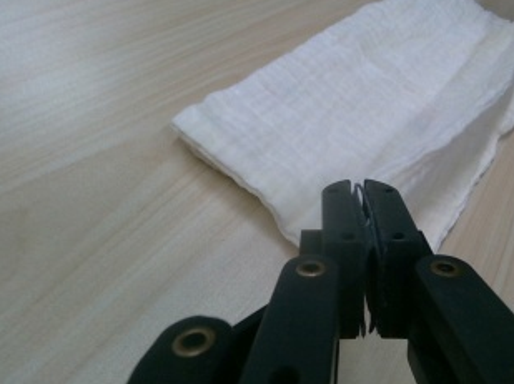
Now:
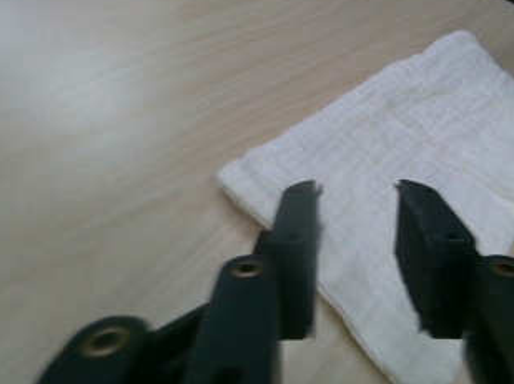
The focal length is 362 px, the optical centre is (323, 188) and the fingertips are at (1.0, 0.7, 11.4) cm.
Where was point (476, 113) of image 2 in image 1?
[457, 57]
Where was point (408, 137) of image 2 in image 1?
[385, 81]
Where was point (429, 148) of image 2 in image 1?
[408, 93]
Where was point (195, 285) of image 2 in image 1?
[151, 241]
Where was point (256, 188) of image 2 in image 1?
[217, 134]
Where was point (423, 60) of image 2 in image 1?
[399, 2]
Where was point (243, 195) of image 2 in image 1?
[203, 141]
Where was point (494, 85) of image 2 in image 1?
[477, 26]
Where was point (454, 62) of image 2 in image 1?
[432, 4]
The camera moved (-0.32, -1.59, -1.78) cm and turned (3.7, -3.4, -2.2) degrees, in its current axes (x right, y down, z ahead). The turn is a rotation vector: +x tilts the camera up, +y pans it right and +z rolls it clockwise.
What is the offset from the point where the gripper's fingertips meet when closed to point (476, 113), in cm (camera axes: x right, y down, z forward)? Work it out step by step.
Match in image 1: (457, 57)
Lens distortion: small
Without the rotation = (457, 57) rotated by (-3.7, 3.4, 2.2) degrees = (483, 86)
Shift in y = 86 - 113 = -27 px
Pixels from centre = 86 - 188 = -102 px
Depth = (focal length · move down - pixels from centre · move ahead) / shift = (362 · (-1.59) - (-102) · (-1.78)) / (-27) = (-575.58 - 181.56) / (-27) = -757.14 / (-27) = 28.0 cm
Right of the camera = (x - centre x) · depth / focal length = (476 - 323) · 28.0 / 362 = 11.8 cm
Down from the camera = (y - centre y) · depth / focal length = (113 - 188) · 28.0 / 362 = -5.8 cm
Offset = (right, down, depth) - fingertips = (11.8, -5.8, 28.0) - (1.0, 0.7, 11.4) = (10.8, -6.5, 16.6) cm
Between the fingers? no
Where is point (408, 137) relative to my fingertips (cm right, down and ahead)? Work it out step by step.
Match in image 1: (385, 81)
Lens distortion: small
Without the rotation = (385, 81) rotated by (-3.7, 3.4, 2.2) degrees = (410, 108)
Shift in y = 108 - 137 = -29 px
Pixels from centre = 108 - 188 = -80 px
Depth = (focal length · move down - pixels from centre · move ahead) / shift = (362 · (-1.59) - (-80) · (-1.78)) / (-29) = (-575.58 - 142.4) / (-29) = -717.98 / (-29) = 24.8 cm
Right of the camera = (x - centre x) · depth / focal length = (408 - 323) · 24.8 / 362 = 5.8 cm
Down from the camera = (y - centre y) · depth / focal length = (137 - 188) · 24.8 / 362 = -3.5 cm
Offset = (right, down, depth) - fingertips = (5.8, -3.5, 24.8) - (1.0, 0.7, 11.4) = (4.8, -4.2, 13.4) cm
Between the fingers? no
